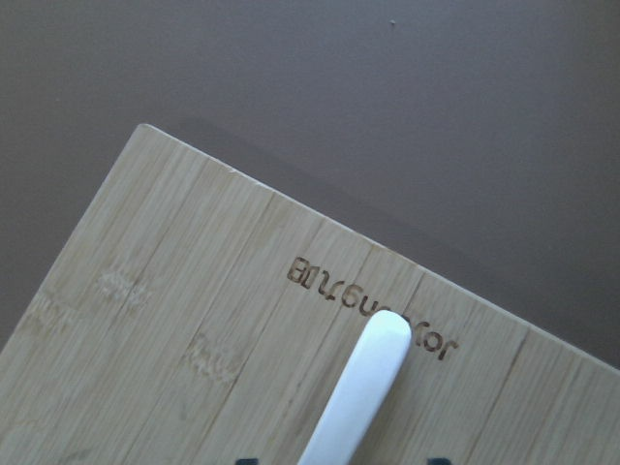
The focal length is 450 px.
The camera depth at pixel 250,93 is 8.0 inches.
Measured from the camera, pixel 509,25 is 8.1 inches away.
From the look of it, pixel 310,407 is 6.6 inches from the camera.
